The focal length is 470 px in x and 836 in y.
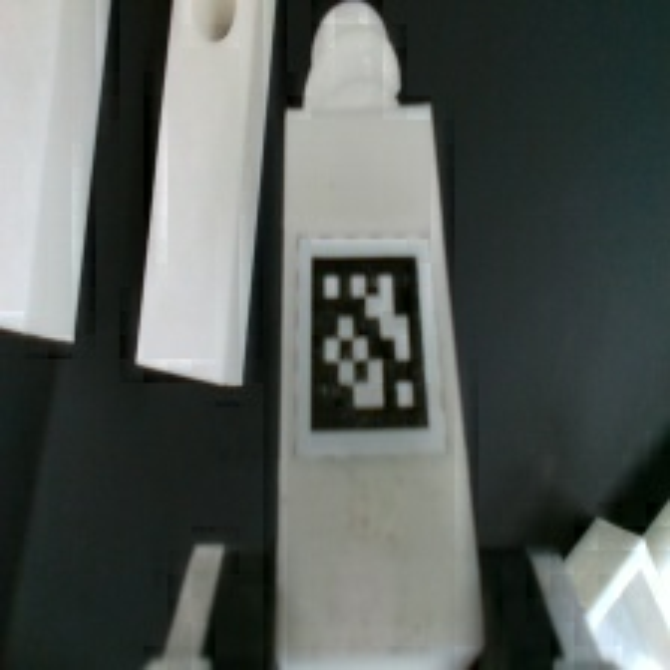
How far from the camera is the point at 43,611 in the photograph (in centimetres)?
18.9

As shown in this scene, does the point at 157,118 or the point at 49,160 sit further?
the point at 157,118

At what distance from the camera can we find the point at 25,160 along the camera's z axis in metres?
0.172

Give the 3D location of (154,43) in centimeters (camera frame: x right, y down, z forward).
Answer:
(-7.8, -6.8, 19.9)

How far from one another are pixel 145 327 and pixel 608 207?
0.181 meters

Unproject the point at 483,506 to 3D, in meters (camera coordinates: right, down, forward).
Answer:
(0.057, 0.040, 0.188)

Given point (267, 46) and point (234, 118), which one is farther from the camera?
point (267, 46)

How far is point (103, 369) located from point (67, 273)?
0.083ft

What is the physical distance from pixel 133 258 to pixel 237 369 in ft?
0.177

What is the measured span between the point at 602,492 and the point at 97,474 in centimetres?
20.2

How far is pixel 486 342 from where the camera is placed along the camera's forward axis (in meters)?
0.191

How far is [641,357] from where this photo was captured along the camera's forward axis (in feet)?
0.623

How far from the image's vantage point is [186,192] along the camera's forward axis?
0.546ft

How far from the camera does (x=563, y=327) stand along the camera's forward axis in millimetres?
191

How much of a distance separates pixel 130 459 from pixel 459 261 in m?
0.141

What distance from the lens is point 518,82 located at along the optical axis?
7.73 inches

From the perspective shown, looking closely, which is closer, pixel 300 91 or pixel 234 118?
pixel 234 118

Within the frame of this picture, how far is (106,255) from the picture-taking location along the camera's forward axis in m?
0.196

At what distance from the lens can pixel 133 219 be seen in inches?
7.72

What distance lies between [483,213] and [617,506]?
84mm

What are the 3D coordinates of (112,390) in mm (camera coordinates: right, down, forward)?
(-93, 14, 193)
